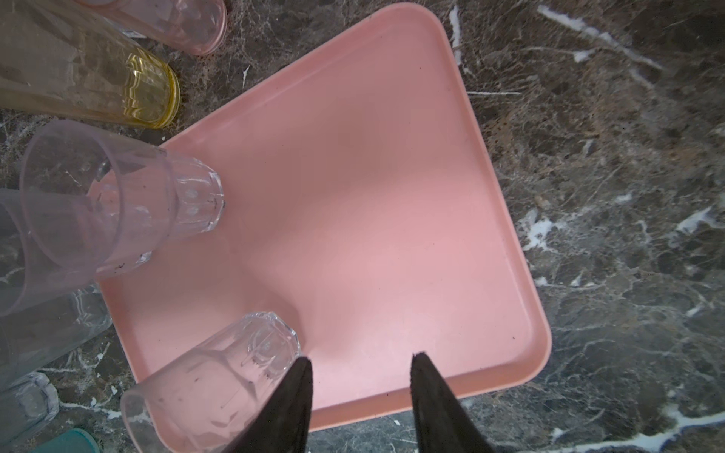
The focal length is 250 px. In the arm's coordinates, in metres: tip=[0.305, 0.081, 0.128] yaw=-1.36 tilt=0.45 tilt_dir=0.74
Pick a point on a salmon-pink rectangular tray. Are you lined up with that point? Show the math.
Salmon-pink rectangular tray: at (363, 239)
Going straight down, the gripper lands at: (393, 278)
Gap right in the image ≈ -0.023 m
Gap up in the image ≈ 0.030 m
Image right, in the arm's axes = (cos(yaw), sin(yaw)) = (cos(-1.36), sin(-1.36)) = (0.209, -0.978)
Image up, in the arm's axes = (-sin(yaw), cos(yaw)) = (0.978, 0.209)
Move = gap right · image right + gap up · image up = -0.023 · (0.209, -0.978) + 0.030 · (0.978, 0.209) = (0.025, 0.029) m
Goal = tip + move = (0.305, 0.081) + (0.025, 0.029) = (0.330, 0.110) m
Length of the move = √(0.025² + 0.029²) = 0.038 m
Lined up (within 0.02 m)? 0.038 ≥ 0.02, so no
